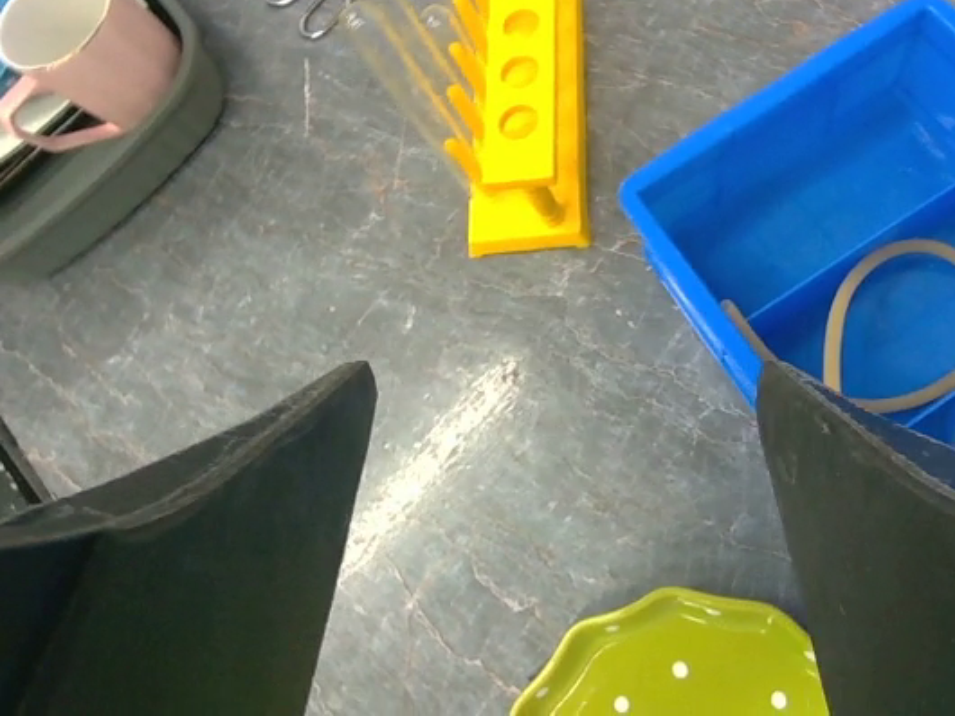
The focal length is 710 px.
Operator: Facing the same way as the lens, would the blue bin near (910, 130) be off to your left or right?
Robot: Right
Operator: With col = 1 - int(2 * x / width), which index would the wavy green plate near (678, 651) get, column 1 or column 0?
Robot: Column 0
